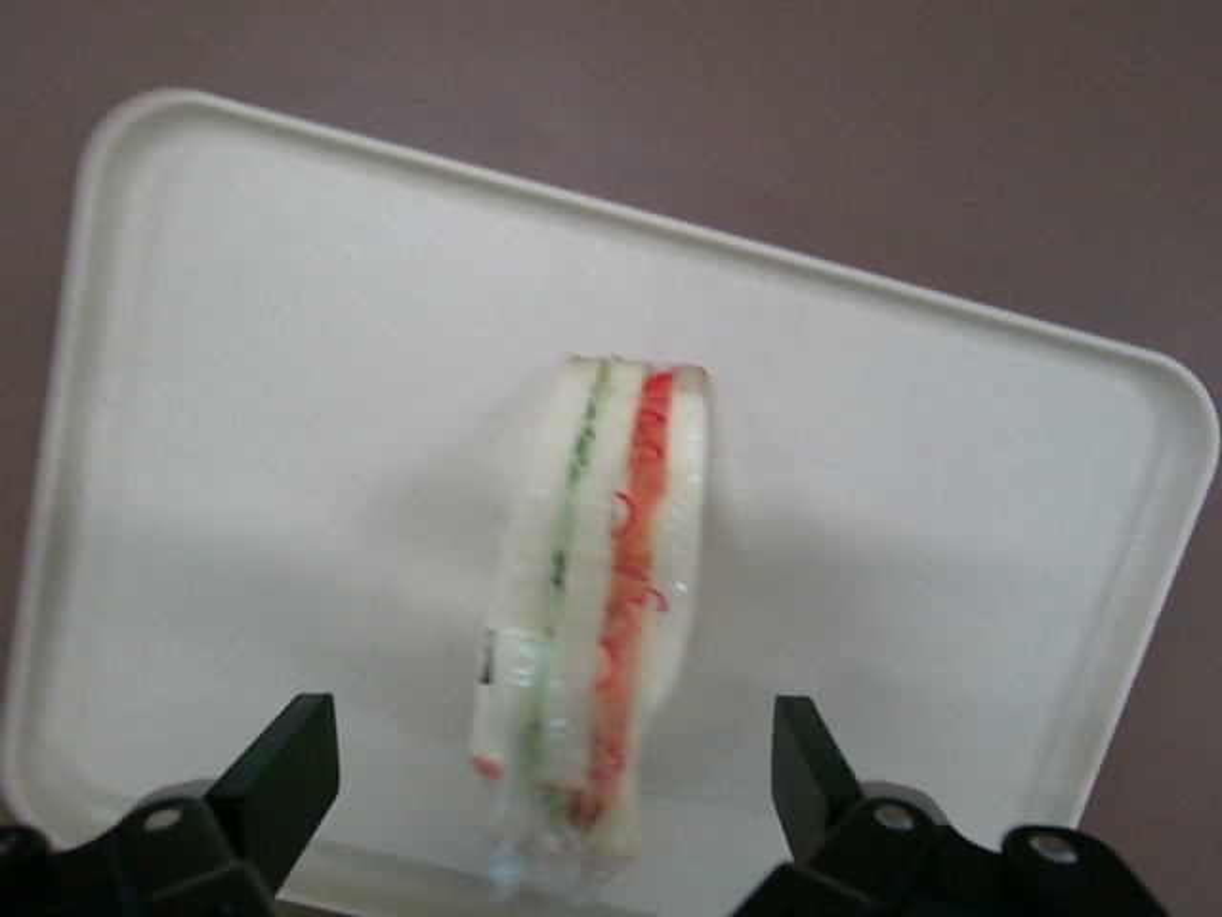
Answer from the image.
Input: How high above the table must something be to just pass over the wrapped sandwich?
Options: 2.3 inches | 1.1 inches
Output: 2.3 inches
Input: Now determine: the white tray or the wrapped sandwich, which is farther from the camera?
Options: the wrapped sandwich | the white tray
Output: the white tray
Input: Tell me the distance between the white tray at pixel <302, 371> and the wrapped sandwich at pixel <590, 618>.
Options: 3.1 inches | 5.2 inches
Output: 5.2 inches
